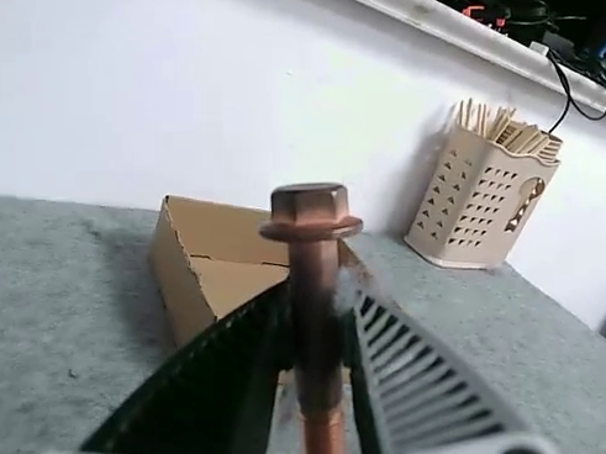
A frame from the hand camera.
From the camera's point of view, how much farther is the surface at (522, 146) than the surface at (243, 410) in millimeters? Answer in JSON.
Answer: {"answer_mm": 585}
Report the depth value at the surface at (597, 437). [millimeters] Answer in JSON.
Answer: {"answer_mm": 434}
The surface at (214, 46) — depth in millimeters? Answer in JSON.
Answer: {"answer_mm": 471}
